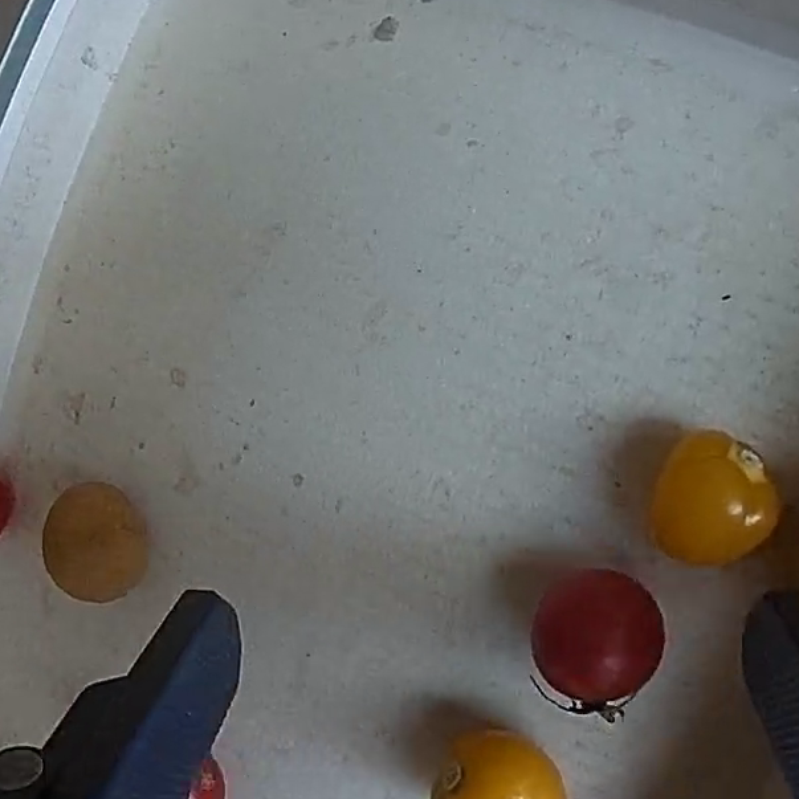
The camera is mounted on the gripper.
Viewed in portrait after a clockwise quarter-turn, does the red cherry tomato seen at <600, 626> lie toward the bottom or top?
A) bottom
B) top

A

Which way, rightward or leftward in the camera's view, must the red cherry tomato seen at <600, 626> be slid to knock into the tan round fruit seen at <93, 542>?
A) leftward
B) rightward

A

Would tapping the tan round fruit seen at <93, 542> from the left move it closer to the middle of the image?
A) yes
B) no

A

